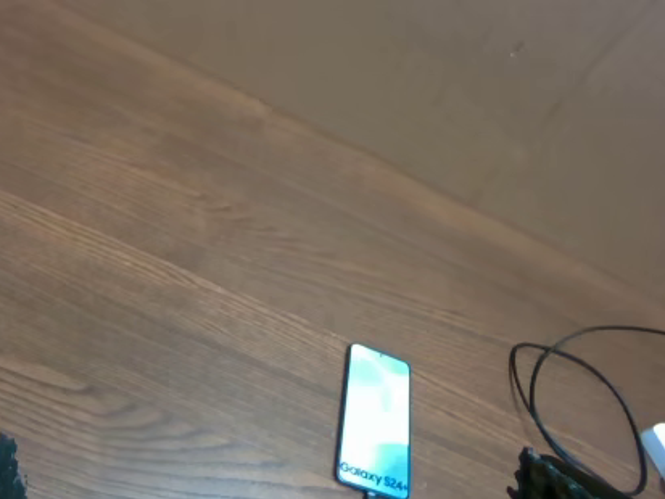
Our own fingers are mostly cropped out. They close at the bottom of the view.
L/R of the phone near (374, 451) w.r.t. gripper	Right.
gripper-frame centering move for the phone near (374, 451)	0.096m to the right and 0.287m down.
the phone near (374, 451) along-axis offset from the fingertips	0.312m.
